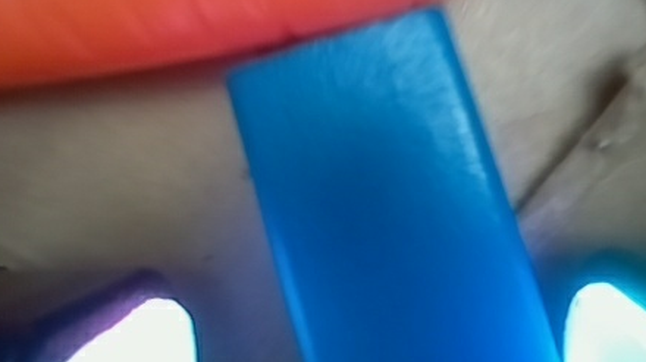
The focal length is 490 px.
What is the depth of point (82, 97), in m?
0.072
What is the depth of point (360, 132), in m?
0.060
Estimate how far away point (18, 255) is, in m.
0.074
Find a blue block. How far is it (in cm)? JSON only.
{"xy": [403, 260], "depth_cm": 6.0}
